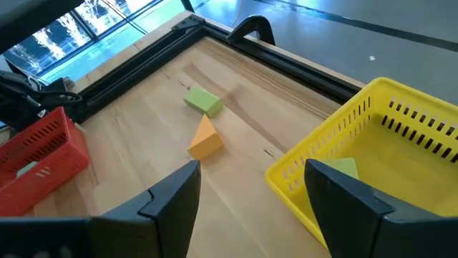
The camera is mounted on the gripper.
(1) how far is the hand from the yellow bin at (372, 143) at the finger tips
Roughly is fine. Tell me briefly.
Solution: I estimate 19 cm.
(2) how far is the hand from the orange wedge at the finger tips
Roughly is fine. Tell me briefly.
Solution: I estimate 19 cm.
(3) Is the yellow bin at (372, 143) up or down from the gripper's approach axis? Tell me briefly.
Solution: It's down in the gripper's frame.
